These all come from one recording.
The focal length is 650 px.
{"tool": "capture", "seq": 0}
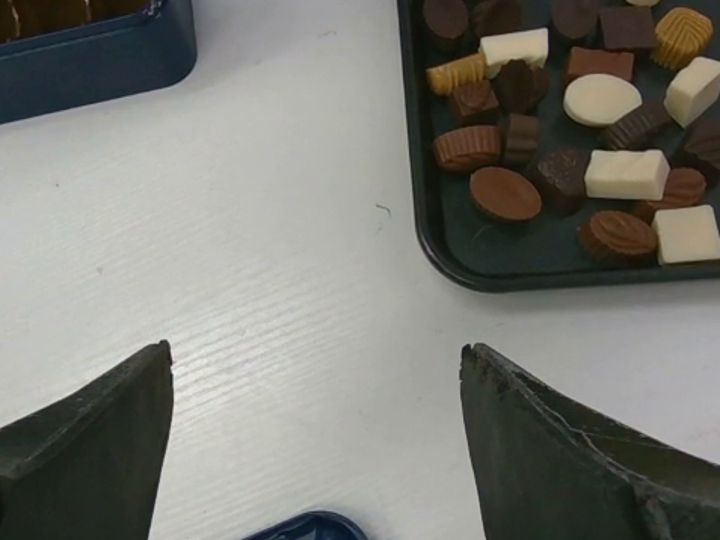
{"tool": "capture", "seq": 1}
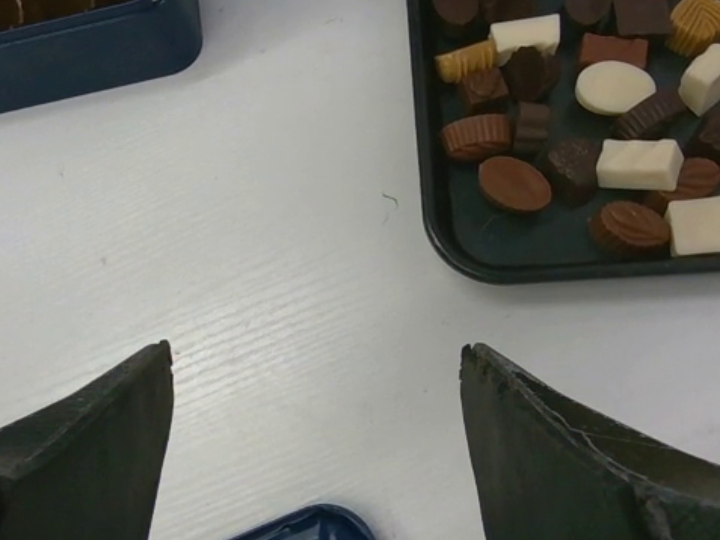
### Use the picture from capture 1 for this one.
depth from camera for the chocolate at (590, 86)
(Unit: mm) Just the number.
331

